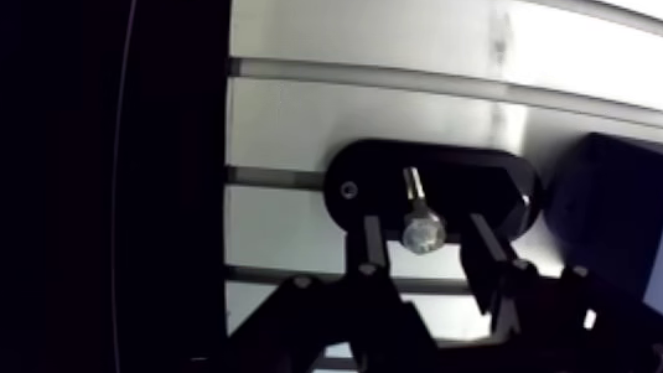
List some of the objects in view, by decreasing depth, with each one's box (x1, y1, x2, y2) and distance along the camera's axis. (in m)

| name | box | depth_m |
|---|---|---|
| silver metal bolt | [340, 181, 358, 200] | 0.209 |
| black oval plate | [323, 140, 544, 243] | 0.208 |
| silver metal bolt | [402, 167, 446, 255] | 0.169 |

